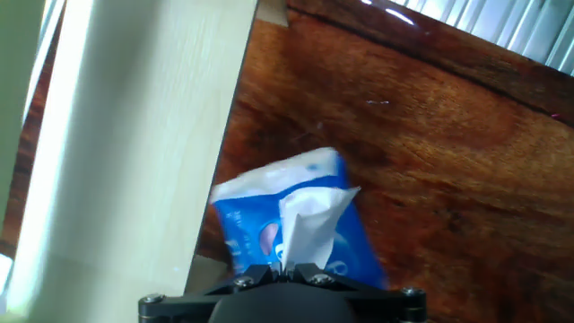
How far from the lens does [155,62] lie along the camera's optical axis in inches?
14.30

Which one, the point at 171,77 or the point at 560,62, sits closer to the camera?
the point at 171,77

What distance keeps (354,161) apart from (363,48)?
169 millimetres

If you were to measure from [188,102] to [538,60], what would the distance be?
513 millimetres

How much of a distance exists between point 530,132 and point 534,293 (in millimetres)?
245

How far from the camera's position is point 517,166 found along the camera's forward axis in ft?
1.979

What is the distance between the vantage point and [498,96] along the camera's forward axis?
59.7 cm

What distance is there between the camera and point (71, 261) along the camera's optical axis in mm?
388

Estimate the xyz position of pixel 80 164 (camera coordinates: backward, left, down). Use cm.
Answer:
(-37.8, 19.4, 0.6)

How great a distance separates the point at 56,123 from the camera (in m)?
0.376

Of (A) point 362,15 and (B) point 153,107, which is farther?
(A) point 362,15

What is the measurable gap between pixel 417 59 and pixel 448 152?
14.6 centimetres

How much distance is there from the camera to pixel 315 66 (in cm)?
61.0

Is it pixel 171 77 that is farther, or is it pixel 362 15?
pixel 362 15

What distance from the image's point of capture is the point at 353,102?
2.005 ft

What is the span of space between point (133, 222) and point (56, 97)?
13.5 centimetres

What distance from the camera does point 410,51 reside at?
600 millimetres

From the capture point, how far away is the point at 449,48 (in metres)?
0.596

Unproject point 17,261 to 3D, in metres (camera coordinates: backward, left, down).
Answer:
(-0.396, 0.266, 0.101)

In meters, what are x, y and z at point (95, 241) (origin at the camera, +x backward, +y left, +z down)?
(-0.384, 0.183, 0.079)

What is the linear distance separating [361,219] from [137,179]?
0.362 metres
